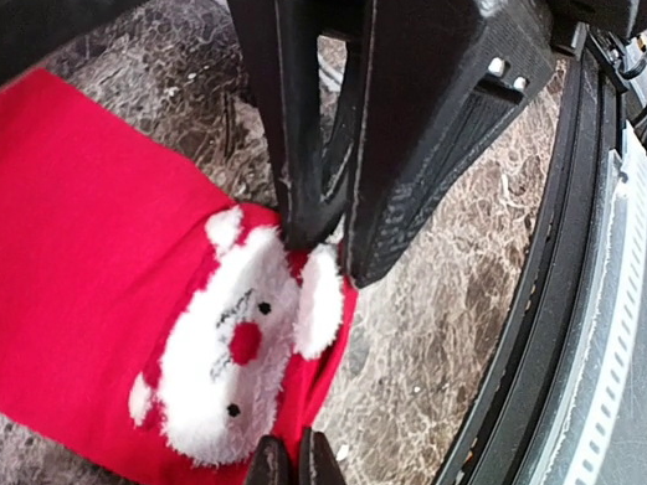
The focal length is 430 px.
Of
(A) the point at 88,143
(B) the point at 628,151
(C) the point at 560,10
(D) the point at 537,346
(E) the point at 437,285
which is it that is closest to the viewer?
(C) the point at 560,10

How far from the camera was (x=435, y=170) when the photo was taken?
0.318 feet

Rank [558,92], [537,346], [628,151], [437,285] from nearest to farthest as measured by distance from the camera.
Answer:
1. [437,285]
2. [537,346]
3. [558,92]
4. [628,151]

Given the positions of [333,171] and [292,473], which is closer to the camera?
[292,473]

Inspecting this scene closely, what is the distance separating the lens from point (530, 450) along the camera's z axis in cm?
16.1

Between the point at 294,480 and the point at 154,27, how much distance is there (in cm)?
13.3

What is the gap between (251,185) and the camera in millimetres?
124

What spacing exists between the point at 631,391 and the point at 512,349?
0.440ft

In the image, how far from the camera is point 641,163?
11.08 inches

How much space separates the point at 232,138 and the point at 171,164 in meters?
0.02

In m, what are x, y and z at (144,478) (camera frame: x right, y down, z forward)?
(-0.043, 0.060, 0.089)

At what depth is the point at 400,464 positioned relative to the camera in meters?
0.13

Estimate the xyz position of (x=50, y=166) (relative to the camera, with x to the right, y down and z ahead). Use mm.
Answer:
(-69, -19, 92)

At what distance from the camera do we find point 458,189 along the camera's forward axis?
0.543 feet

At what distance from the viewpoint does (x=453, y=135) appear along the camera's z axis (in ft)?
0.32

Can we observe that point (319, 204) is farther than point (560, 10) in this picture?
Yes

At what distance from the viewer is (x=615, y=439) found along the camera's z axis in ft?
0.64

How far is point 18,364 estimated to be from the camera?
8.0cm

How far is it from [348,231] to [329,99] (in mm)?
67

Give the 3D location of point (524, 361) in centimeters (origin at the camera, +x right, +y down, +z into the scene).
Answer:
(8.8, 5.2, 16.8)

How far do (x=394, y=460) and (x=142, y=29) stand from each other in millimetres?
163

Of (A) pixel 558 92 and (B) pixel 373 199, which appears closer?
(B) pixel 373 199

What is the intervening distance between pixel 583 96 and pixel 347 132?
23.5 centimetres
